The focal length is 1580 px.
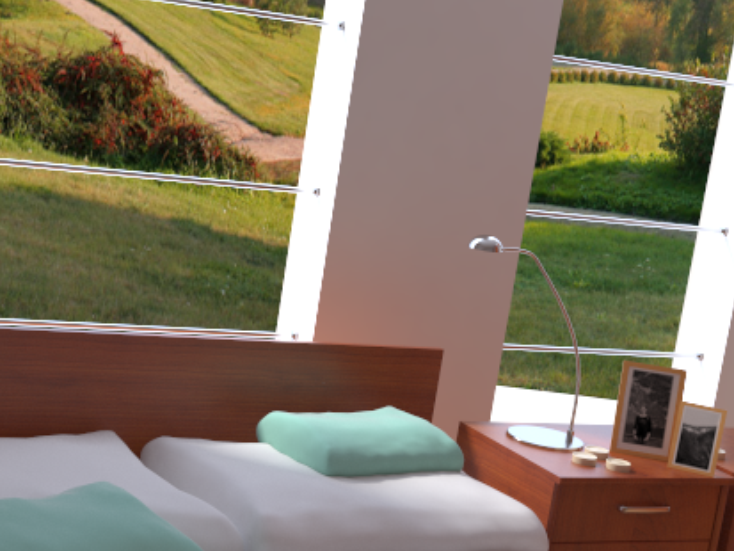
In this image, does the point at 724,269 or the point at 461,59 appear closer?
the point at 461,59

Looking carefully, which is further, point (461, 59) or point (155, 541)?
point (461, 59)

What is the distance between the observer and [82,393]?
3.04 m

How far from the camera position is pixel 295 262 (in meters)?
3.64

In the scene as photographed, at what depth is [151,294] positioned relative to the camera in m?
5.56

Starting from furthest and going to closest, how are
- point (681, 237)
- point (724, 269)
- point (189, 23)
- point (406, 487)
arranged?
point (681, 237) > point (189, 23) > point (724, 269) > point (406, 487)

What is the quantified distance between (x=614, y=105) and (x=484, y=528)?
129 inches

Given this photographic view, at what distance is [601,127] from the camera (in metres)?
5.87

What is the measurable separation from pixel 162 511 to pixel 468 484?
0.65m

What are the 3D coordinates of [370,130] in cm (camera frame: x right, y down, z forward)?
(1, -32, 350)

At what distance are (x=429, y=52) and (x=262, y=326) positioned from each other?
93.0 inches

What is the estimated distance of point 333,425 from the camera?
9.84 ft

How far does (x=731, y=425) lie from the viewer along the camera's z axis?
4.18 meters

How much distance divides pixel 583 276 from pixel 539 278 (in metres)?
0.17

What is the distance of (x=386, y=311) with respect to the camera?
362 cm

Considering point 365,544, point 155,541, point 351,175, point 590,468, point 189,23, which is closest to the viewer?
point 155,541

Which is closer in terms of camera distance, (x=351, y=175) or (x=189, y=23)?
(x=351, y=175)

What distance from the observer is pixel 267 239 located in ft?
18.6

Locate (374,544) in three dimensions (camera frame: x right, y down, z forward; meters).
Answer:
(0.01, 0.47, 2.73)

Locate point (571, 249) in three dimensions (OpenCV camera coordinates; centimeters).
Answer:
(76, -10, 594)

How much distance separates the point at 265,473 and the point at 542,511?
582 millimetres

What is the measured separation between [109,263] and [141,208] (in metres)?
0.22

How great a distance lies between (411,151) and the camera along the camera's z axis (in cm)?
356
